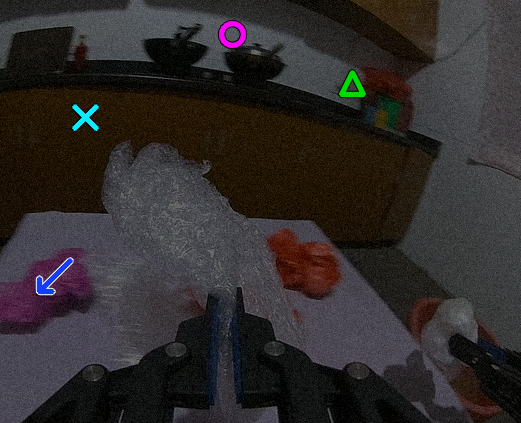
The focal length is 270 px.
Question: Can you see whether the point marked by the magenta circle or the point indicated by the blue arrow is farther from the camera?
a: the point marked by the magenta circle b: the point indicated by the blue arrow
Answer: a

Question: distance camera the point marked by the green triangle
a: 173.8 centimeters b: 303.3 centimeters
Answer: a

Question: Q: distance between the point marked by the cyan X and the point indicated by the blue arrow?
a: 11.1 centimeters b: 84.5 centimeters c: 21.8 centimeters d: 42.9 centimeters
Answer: b

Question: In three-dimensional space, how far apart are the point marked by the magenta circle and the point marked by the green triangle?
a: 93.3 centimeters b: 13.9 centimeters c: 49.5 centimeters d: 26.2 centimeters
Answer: a

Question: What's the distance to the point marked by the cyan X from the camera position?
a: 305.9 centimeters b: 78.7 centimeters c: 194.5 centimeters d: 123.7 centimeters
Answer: b

